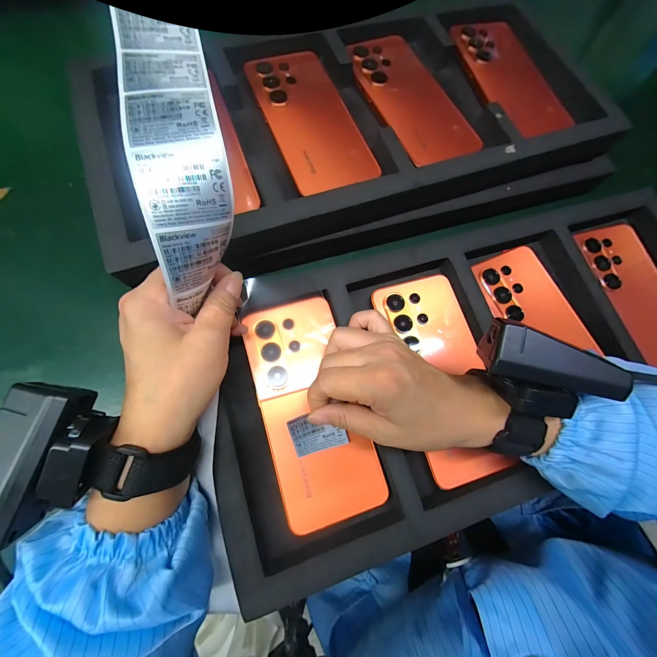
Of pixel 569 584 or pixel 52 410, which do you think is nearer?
pixel 52 410

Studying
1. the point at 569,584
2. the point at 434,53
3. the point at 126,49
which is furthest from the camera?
the point at 434,53

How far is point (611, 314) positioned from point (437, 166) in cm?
20.6

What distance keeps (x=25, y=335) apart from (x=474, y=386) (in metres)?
0.367

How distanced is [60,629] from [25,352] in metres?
0.213

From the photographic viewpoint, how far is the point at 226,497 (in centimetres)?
19.1

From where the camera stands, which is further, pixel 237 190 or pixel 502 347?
pixel 237 190

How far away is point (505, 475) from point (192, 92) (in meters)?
0.314

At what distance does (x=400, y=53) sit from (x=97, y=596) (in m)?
0.489

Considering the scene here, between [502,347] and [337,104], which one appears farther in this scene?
[337,104]

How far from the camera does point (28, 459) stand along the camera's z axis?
5.12 inches

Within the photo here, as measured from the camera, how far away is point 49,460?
13.0 centimetres

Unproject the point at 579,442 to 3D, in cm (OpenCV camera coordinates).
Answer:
(15.1, 6.8, 16.8)

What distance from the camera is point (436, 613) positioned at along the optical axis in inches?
6.83

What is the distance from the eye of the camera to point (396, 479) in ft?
0.674

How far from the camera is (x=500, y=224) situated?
0.972ft

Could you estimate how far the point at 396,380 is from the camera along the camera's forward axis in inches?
6.49

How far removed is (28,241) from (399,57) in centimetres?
41.3

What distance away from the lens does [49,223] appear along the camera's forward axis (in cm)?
27.2

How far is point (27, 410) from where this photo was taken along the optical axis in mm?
135

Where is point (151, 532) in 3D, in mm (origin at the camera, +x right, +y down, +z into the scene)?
(-99, 114, 156)

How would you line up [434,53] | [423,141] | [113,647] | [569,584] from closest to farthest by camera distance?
[113,647] < [569,584] < [423,141] < [434,53]

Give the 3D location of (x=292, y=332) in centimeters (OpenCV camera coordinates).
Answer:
(-3.1, 0.4, 23.7)
